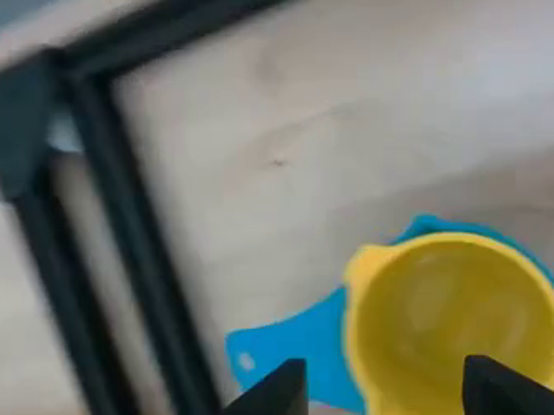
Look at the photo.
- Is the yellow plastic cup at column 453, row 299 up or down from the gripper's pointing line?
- Down.
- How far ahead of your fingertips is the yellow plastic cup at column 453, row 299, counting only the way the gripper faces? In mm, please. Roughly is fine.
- 115 millimetres.
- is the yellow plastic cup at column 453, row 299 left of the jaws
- No.
